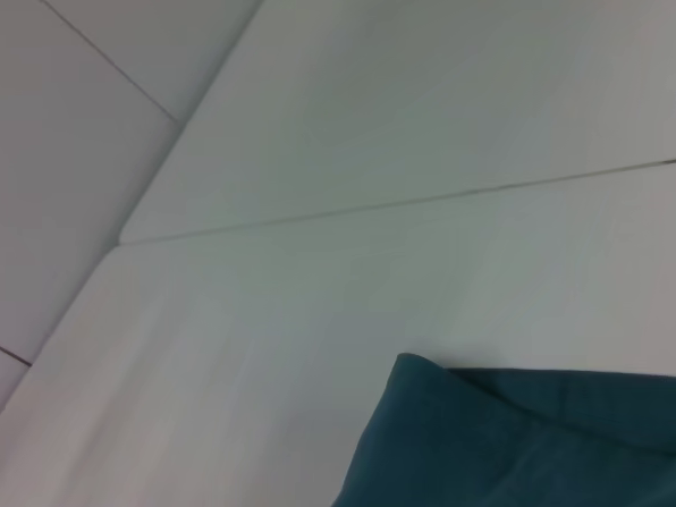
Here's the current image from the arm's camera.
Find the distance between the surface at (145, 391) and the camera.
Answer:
Approximately 24.4 inches
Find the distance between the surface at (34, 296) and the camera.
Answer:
Approximately 33.3 inches
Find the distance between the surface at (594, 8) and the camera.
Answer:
Approximately 20.7 inches
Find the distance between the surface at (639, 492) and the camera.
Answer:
Approximately 11.5 inches
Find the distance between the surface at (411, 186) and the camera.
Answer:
Approximately 21.3 inches
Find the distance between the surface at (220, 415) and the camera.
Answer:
Approximately 20.6 inches
